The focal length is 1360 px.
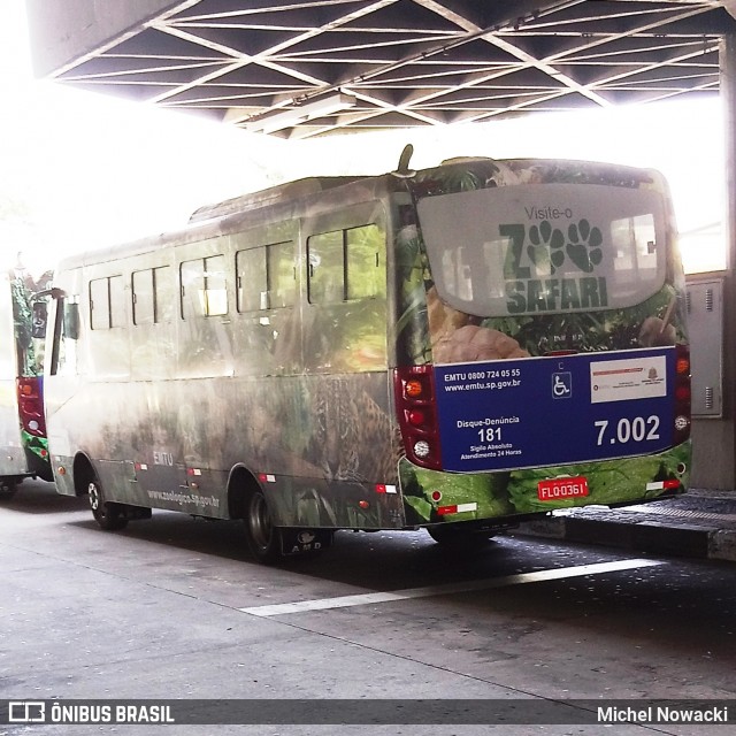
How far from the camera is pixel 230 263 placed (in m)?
11.4

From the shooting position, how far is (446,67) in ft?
60.3

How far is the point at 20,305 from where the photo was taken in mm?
17438

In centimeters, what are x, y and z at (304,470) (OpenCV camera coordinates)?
(-49, 79, 1053)

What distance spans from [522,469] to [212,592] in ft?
8.19

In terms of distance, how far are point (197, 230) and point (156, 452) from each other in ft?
7.56

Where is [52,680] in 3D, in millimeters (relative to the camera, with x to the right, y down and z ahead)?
(-1686, 1668, 7289)

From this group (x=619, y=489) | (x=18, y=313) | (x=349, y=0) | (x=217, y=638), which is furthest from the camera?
(x=18, y=313)

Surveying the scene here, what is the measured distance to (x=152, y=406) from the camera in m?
12.9

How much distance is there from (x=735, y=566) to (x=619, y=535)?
1386mm

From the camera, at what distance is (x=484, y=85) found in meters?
19.7

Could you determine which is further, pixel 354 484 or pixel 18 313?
pixel 18 313

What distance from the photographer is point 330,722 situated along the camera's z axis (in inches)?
244

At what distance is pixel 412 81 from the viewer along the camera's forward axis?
19.3 metres

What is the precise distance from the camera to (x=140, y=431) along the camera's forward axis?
13242mm

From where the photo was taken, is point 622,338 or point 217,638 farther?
point 622,338

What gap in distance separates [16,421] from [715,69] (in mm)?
10323

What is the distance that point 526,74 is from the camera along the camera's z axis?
19000 millimetres

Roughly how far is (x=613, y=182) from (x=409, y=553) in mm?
3805

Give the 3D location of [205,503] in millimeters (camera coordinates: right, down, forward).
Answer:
(-1437, 1193, 12047)

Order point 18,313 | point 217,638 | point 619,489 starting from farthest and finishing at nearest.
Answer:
point 18,313 → point 619,489 → point 217,638

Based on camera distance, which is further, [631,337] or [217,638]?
[631,337]

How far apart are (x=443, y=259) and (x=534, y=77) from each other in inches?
418
